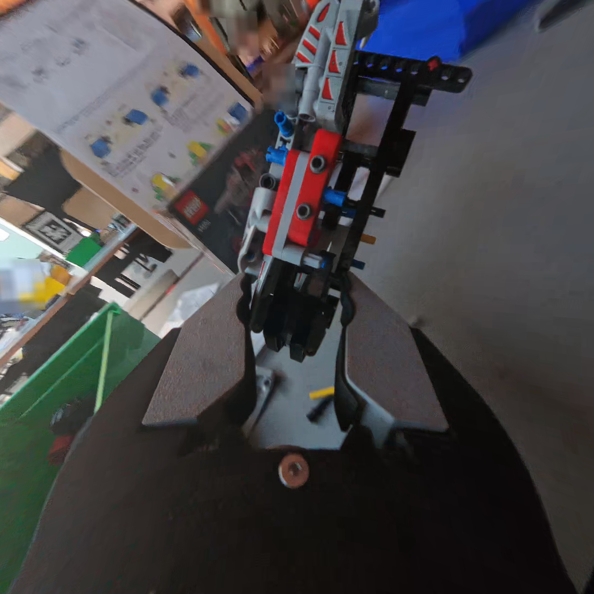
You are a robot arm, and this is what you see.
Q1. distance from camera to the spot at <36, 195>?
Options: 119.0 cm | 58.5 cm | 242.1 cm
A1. 119.0 cm

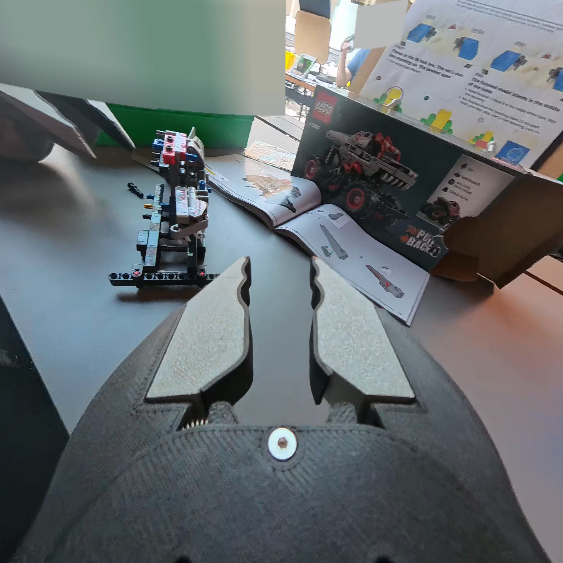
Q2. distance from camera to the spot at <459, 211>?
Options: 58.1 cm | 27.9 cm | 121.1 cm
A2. 27.9 cm

